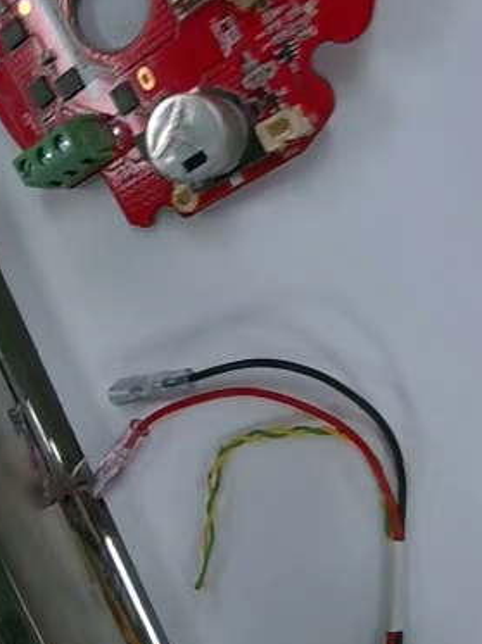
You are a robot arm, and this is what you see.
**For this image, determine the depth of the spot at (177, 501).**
approx. 16.9 cm

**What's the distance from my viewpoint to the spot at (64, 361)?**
approx. 16.6 cm

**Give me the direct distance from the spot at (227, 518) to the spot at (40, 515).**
approx. 4.6 cm

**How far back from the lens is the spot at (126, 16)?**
approx. 14.3 cm

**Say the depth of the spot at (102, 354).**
approx. 16.4 cm

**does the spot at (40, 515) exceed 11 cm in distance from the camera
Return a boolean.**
true

